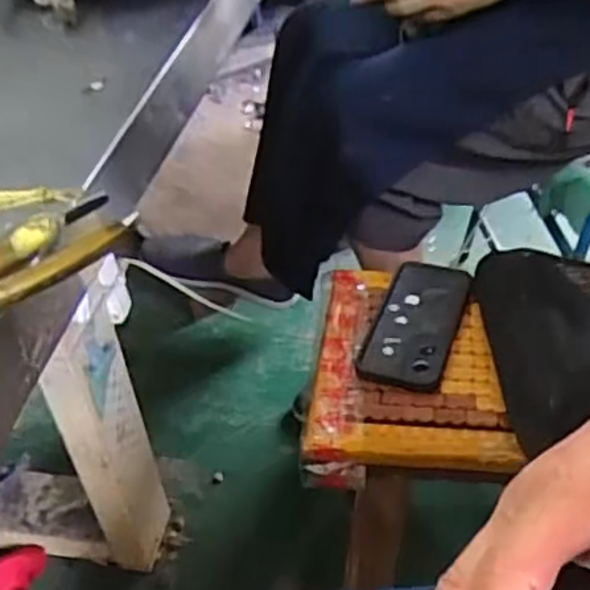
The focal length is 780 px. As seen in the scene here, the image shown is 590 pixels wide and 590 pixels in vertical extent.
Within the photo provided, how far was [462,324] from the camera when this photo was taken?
0.751 metres

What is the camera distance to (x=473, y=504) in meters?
1.087

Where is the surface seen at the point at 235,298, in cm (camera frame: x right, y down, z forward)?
(-10.6, 1.0, 144.9)

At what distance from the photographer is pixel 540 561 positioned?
24.4 cm

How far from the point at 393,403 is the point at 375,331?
84 mm

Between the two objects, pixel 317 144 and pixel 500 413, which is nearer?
pixel 500 413

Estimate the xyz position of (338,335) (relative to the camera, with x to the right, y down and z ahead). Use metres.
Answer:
(0.043, 0.041, 0.760)

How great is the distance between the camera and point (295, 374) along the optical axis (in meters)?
1.415

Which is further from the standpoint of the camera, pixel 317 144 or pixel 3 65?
pixel 317 144

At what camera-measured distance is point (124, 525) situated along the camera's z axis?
966 millimetres

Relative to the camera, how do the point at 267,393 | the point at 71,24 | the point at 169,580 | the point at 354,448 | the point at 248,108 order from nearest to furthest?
the point at 354,448 < the point at 71,24 < the point at 169,580 < the point at 267,393 < the point at 248,108

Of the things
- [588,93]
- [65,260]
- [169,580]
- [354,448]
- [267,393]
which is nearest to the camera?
[65,260]

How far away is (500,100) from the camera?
93.3 cm

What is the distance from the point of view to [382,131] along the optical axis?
3.198ft

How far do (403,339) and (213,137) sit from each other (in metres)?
1.186

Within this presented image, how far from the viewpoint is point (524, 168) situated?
1.026 m

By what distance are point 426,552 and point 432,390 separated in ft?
1.668

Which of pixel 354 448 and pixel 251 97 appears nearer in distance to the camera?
pixel 354 448

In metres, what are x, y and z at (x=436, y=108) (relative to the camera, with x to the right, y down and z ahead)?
(0.171, -0.221, 0.956)

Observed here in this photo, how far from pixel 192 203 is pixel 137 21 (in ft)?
3.052

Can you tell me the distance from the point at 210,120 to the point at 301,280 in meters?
0.825

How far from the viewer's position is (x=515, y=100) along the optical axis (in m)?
0.929

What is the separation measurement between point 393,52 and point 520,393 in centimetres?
54.5
